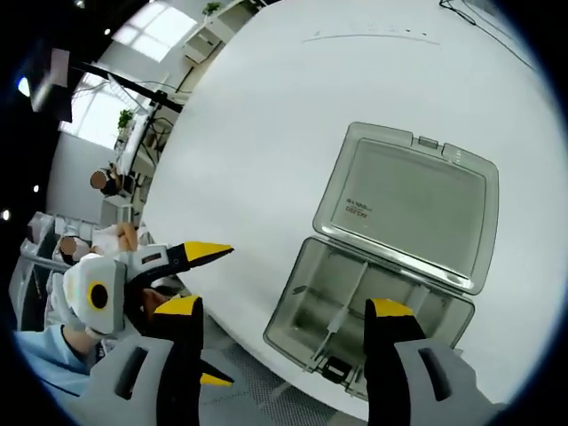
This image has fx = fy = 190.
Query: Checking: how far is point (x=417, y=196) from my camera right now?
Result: 12.9 cm
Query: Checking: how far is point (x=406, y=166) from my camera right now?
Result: 13.7 cm
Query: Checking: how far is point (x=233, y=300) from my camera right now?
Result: 24.4 cm
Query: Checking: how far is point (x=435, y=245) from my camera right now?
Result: 11.3 cm
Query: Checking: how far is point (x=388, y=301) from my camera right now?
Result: 13.3 cm
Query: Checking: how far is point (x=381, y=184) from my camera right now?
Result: 14.7 cm
